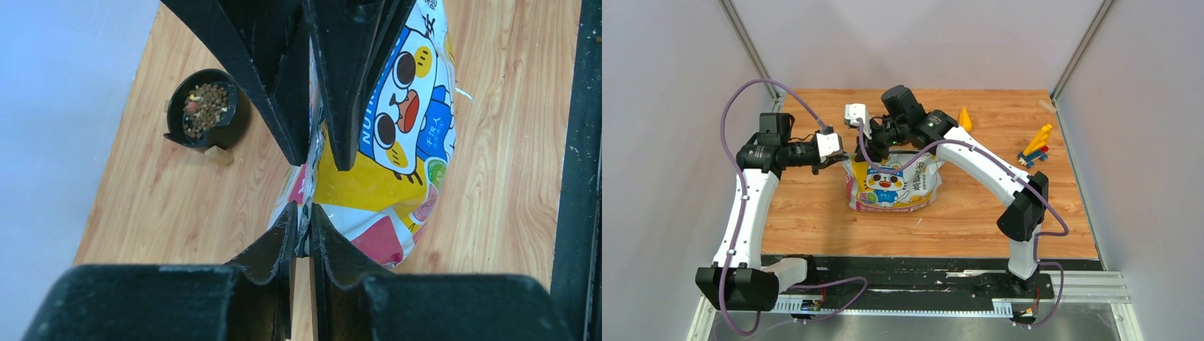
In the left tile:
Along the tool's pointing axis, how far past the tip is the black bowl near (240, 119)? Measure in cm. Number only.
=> 26.9
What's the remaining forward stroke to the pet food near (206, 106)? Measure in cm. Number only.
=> 30.1
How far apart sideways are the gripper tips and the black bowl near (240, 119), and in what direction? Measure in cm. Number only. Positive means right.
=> -9.8
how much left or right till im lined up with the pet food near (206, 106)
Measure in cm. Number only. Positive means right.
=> -15.7
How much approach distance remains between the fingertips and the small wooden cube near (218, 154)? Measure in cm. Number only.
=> 22.2
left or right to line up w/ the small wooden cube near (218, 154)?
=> left
